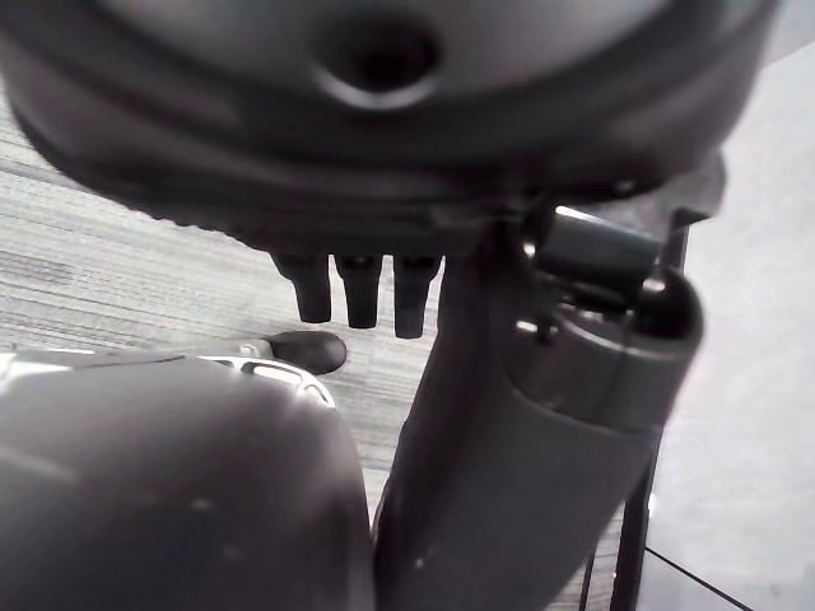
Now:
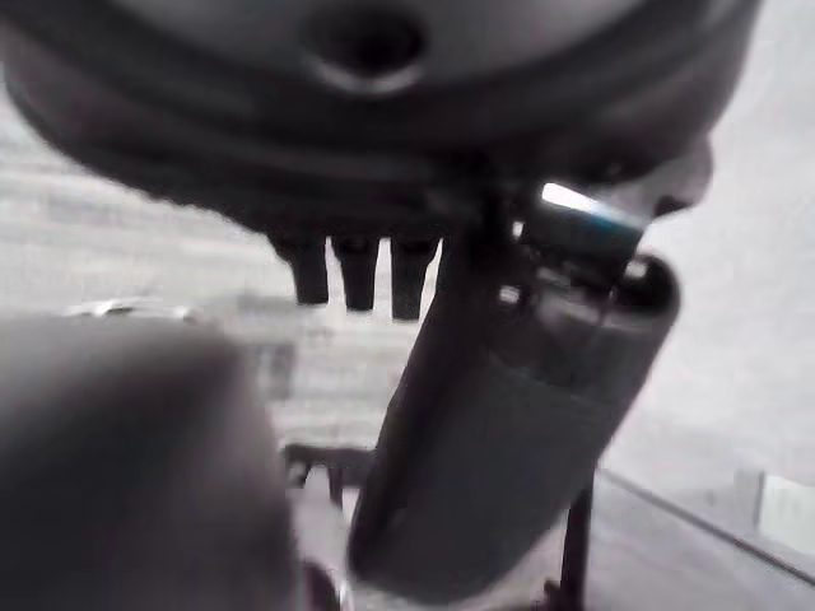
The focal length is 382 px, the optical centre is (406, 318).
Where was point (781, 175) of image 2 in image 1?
hidden
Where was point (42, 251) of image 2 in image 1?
out of view
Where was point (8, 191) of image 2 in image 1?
out of view
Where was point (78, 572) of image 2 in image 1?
out of view
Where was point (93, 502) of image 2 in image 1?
[55, 565]
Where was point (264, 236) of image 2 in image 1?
moved
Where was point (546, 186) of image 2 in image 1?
on the gripper
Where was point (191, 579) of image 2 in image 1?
out of view
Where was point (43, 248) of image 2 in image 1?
out of view
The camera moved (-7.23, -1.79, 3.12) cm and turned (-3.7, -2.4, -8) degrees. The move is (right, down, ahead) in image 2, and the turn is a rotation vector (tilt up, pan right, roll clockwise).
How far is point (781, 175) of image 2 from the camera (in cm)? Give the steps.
In image 1: hidden, so can't triangulate
Estimated depth: about 49.5 cm
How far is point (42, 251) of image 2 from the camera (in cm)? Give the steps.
In image 1: out of view, so can't triangulate
Estimated depth: about 52.6 cm
